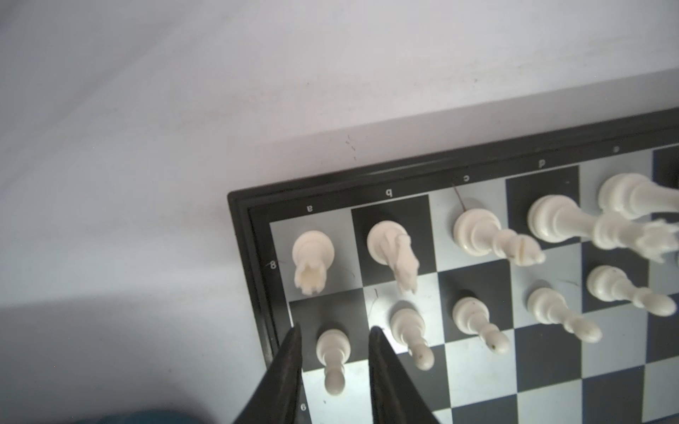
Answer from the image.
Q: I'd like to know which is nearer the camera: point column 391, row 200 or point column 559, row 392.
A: point column 391, row 200
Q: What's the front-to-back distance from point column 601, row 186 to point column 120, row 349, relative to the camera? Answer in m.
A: 0.020 m.
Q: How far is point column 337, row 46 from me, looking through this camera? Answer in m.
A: I'd estimate 0.115 m.
